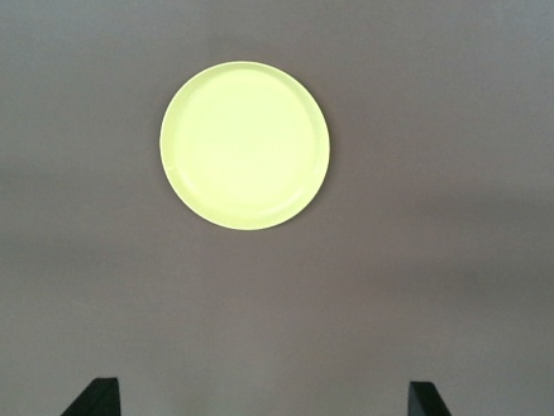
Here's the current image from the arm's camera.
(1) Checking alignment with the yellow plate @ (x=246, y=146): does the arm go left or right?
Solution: left
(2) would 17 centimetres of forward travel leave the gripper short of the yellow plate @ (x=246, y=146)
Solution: Yes
